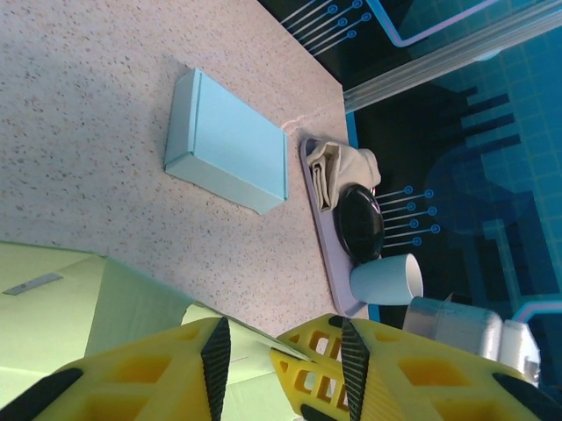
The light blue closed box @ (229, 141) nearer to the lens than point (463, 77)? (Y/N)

Y.

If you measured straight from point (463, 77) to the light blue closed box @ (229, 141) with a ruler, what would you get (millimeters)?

571 millimeters.

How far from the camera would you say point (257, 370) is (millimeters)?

225 millimeters.

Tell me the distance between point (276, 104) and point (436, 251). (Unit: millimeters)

410 millimeters.

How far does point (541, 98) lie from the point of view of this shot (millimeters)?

603 millimeters.

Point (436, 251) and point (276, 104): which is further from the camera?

Point (436, 251).

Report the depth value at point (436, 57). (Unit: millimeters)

708 millimeters.

